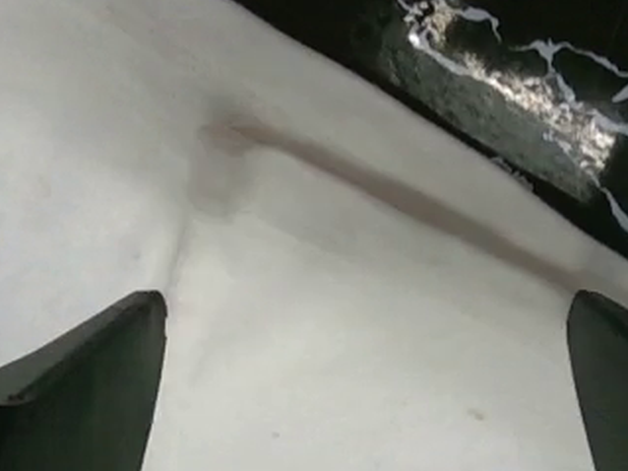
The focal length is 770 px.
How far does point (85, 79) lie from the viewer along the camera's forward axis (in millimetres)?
163

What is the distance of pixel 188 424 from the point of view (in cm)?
23.5

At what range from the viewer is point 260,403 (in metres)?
0.216

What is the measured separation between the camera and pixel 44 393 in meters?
0.100

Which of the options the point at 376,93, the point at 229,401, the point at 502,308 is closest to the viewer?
the point at 376,93

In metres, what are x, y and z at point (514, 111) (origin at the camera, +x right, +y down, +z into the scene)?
(0.036, -0.022, 0.135)

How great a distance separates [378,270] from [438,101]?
0.045m

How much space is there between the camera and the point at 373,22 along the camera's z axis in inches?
5.25

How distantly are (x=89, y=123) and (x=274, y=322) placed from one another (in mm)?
64

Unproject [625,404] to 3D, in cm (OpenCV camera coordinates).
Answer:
(4.8, 2.6, 11.6)

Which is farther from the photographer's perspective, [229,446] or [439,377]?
[229,446]

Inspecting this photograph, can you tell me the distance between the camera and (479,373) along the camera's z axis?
18.0 cm

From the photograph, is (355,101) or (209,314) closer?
(355,101)

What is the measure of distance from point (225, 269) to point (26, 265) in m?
0.061

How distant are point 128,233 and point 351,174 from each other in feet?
0.205

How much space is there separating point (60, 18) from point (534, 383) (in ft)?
0.424

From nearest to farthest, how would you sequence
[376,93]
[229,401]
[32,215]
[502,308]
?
[376,93] → [502,308] → [32,215] → [229,401]

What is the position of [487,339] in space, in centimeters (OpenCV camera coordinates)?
(3.9, 2.3, 17.2)

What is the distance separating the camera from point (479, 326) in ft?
0.559

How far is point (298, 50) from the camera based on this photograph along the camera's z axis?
0.142 meters

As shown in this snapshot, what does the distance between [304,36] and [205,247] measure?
0.063 meters

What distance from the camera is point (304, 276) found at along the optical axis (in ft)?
0.586

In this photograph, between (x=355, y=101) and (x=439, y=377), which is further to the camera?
(x=439, y=377)
